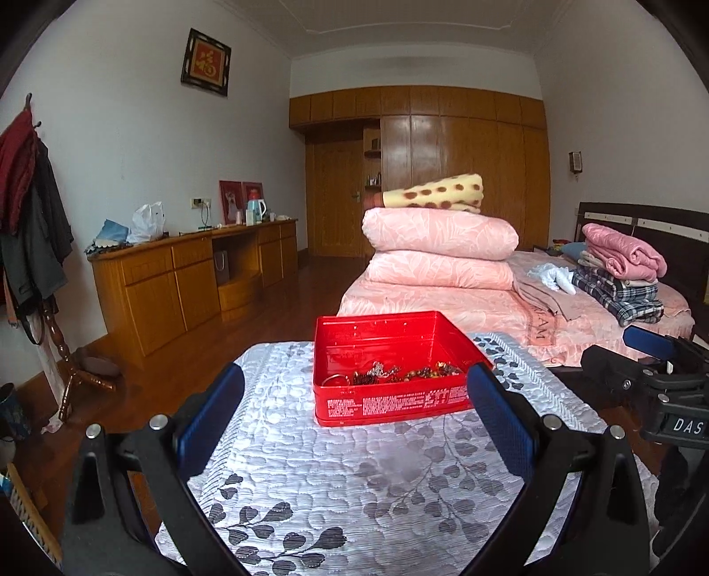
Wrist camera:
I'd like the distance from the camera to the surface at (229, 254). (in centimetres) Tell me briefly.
From the lens, the surface at (229, 254) is about 225.1 cm away.
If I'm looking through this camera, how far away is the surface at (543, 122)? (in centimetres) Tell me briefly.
The depth of the surface at (543, 122) is 253.7 cm.
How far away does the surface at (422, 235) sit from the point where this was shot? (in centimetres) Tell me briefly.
In this image, the depth of the surface at (422, 235) is roughly 103.8 cm.
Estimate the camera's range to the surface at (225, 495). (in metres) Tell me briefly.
The camera sees the surface at (225, 495) at a depth of 0.205 m.
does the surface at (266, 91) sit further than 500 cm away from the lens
no
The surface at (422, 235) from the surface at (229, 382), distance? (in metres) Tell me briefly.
The estimated distance from the surface at (229, 382) to the surface at (422, 235) is 1.025 m.
